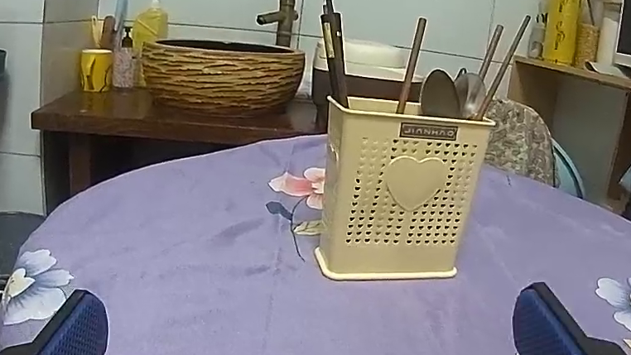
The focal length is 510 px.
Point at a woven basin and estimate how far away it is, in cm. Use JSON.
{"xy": [220, 74], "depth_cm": 101.2}
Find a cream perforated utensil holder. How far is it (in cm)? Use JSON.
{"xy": [404, 196], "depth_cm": 43.3}
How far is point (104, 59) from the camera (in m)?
1.22
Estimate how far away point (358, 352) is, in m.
0.34
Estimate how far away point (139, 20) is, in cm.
129.9
